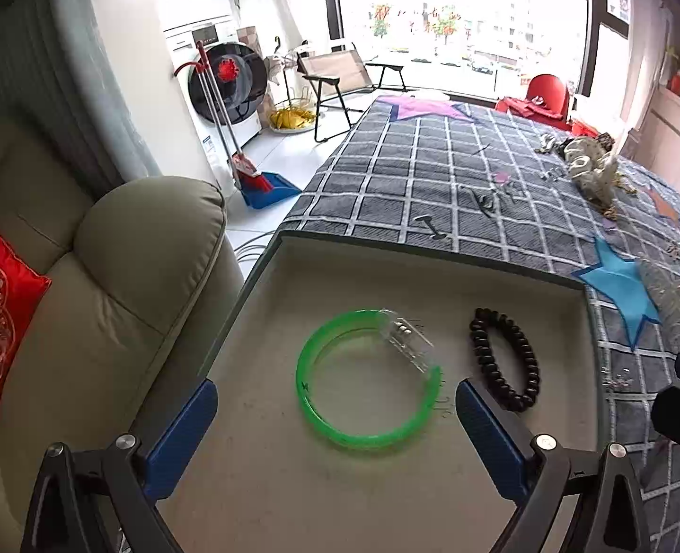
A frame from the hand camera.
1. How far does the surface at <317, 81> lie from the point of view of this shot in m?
1.199 m
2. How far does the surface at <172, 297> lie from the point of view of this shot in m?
0.363 m
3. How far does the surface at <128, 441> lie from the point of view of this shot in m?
0.057 m
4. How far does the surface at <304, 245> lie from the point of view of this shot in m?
0.191 m
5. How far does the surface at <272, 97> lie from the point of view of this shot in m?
1.716 m
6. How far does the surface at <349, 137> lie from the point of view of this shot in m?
0.358 m
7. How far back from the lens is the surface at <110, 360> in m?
0.294 m
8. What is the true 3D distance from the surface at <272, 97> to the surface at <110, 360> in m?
1.967 m
